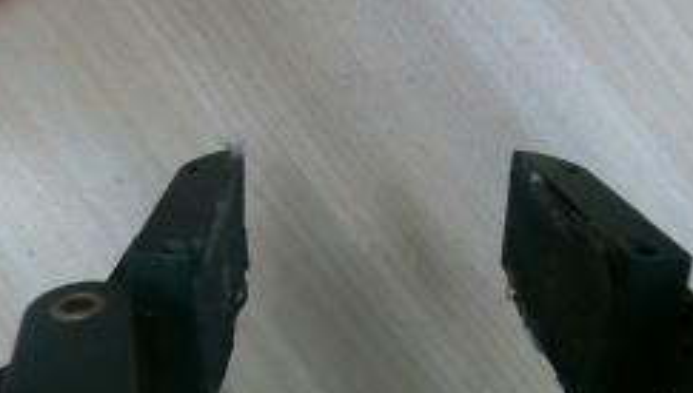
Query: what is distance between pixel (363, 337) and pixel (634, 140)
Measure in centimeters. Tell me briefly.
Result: roughly 7.2 cm
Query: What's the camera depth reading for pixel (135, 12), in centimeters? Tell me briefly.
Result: Somewhere near 12.9 cm.
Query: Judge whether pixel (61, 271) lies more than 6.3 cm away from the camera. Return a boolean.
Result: True
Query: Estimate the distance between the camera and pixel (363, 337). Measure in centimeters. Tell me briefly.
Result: Around 12.9 cm.
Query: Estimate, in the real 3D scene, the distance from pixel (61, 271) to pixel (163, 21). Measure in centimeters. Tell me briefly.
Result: approx 5.6 cm
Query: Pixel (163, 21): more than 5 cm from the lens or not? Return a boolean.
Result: True
